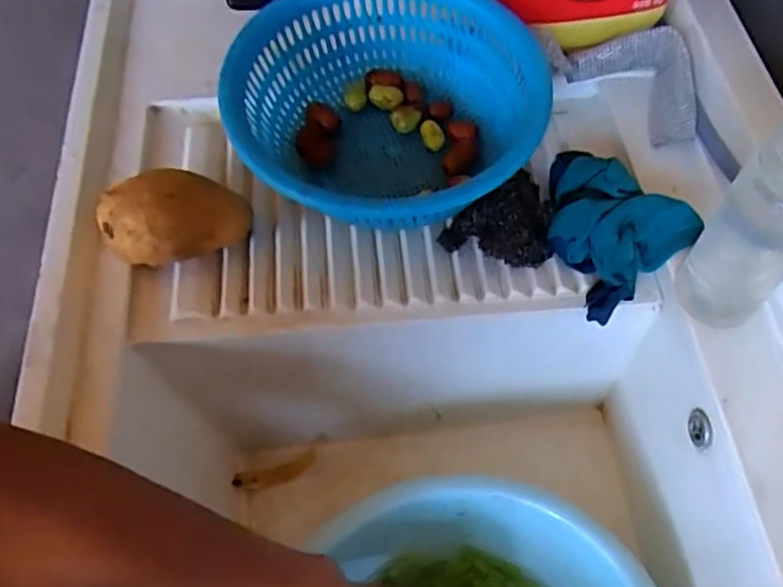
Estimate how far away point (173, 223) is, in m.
0.480
